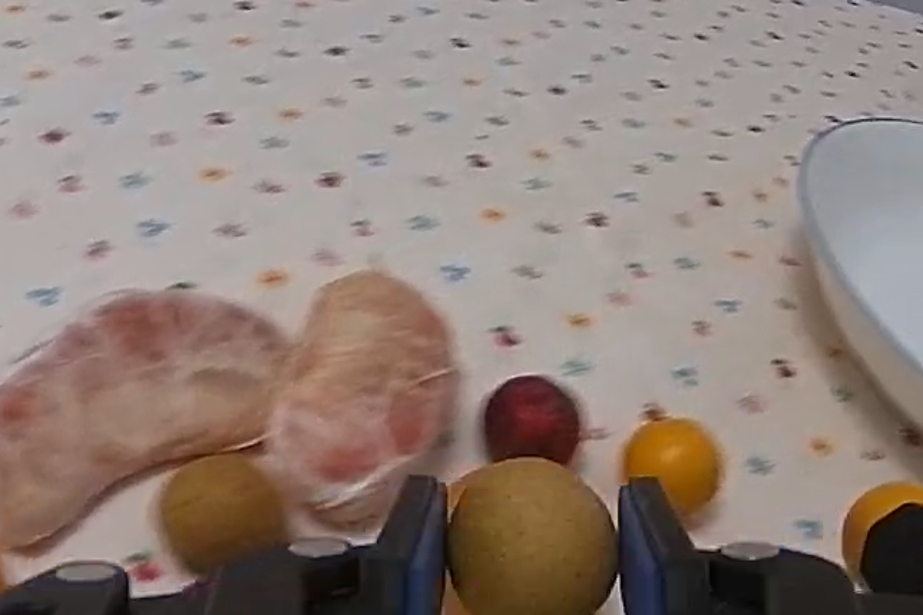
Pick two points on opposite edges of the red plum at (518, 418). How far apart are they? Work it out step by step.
True size: about 2.4 cm
Edge pixels: (482, 417), (582, 422)
Size in pixels = sqrt((582 - 482)^2 + (422 - 417)^2) = 100 px
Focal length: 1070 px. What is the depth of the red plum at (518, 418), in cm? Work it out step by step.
Depth = focal length * true size / size in pixels = 1070 * 2.4 / 100 = 25.7 cm
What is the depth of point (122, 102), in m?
0.332
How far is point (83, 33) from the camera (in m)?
0.358
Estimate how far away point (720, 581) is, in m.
0.111
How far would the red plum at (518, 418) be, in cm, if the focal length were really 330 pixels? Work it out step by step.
Depth = focal length * true size / size in pixels = 330 * 2.4 / 100 = 7.9 cm
